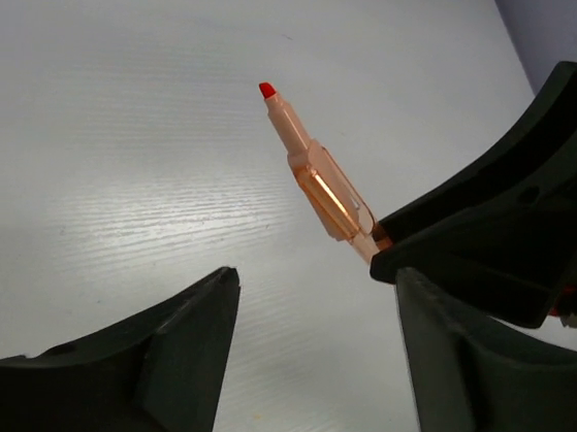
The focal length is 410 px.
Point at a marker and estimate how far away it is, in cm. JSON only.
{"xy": [342, 209], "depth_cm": 17.8}
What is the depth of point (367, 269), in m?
0.36
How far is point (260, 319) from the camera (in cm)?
29.1
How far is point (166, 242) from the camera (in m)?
0.27
